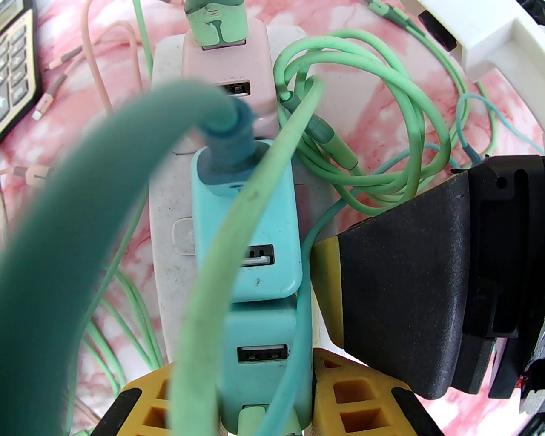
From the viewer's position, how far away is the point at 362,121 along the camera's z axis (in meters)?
0.15

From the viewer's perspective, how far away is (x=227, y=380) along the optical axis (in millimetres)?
64

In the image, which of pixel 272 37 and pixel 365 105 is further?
pixel 365 105

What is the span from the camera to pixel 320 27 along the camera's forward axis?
5.98 inches

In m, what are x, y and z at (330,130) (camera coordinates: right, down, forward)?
(0.023, -0.031, 0.095)

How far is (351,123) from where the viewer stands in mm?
148

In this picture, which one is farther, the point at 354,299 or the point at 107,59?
the point at 107,59

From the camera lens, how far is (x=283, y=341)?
66 mm

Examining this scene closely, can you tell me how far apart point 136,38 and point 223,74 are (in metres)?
0.14

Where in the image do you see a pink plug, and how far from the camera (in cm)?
(230, 64), 6.8 cm

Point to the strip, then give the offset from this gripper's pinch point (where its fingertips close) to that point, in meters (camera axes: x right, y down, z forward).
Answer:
[170,255], offset (-0.032, -0.031, 0.019)

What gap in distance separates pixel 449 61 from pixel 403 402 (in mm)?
218

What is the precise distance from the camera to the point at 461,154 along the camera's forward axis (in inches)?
5.89

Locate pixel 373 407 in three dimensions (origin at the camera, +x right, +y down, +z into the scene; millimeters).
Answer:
(28, 48, 57)

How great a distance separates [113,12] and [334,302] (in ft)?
0.78

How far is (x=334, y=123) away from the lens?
0.15 metres

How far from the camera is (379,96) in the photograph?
0.492ft

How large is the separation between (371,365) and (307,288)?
3.1 cm

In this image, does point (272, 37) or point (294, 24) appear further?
point (294, 24)
